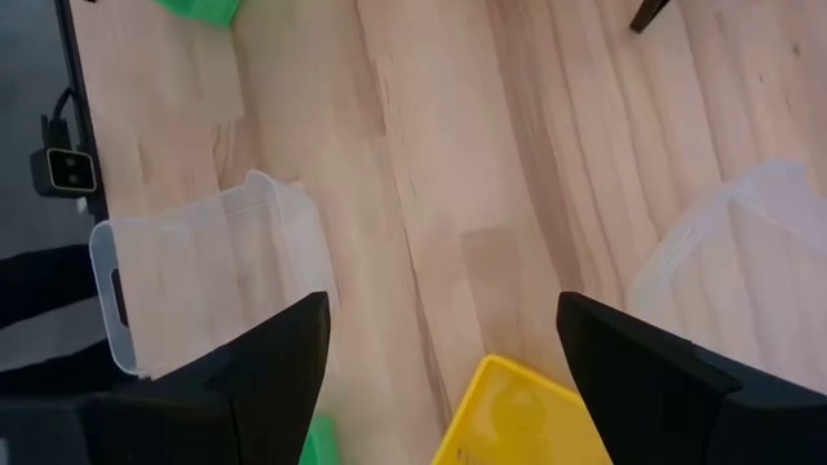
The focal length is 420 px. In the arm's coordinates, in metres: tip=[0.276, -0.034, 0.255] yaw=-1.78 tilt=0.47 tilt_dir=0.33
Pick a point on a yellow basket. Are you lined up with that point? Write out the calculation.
Yellow basket: pixel (521, 425)
Where the gripper would land: (499, 269)
Gap right in the picture ~ 0.018 m
Gap up in the picture ~ -0.133 m
Picture right, in the arm's axes = (cos(yaw), sin(yaw)) = (cos(-1.78), sin(-1.78)) = (-0.208, -0.978)
Picture up, in the arm's axes = (-sin(yaw), cos(yaw)) = (0.978, -0.208)
Move = gap right * picture right + gap up * picture up = 0.018 * (-0.208, -0.978) + (-0.133) * (0.978, -0.208) = (-0.134, 0.010) m
Goal = tip + move = (0.276, -0.034) + (-0.134, 0.010) = (0.142, -0.024) m
Length of the move = sqrt((-0.134)**2 + 0.010**2) = 0.134 m
Lined up (within 0.02 m)? 0.134 >= 0.02, so no
